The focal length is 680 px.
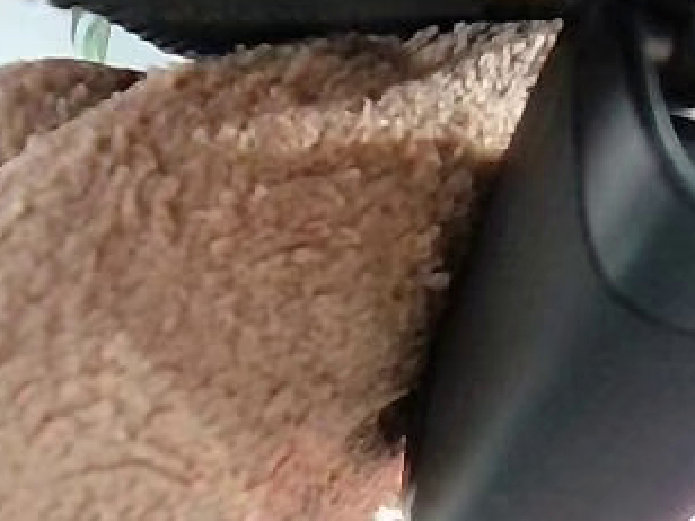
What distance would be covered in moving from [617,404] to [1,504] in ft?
0.222

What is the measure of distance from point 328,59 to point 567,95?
0.086 ft

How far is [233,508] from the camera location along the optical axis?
8.7cm

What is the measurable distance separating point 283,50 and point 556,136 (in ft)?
0.099

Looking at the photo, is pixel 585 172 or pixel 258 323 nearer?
pixel 585 172

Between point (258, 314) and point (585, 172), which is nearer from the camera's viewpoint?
point (585, 172)

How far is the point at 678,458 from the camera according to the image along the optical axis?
0.222 ft

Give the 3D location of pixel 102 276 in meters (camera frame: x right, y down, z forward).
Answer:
(-0.026, 0.002, 0.077)

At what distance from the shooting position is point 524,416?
7.1 centimetres

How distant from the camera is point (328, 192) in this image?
75mm

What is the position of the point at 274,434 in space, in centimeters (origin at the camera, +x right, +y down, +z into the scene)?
(-0.9, 2.1, 8.4)

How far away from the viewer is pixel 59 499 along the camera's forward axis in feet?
0.270

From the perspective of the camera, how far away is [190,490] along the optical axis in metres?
0.085

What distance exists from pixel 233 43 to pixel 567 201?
0.127ft

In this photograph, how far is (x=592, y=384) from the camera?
0.065 metres

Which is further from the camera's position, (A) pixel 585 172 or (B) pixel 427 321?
(B) pixel 427 321

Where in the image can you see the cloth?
[68, 404]

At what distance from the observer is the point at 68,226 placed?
7.4 cm
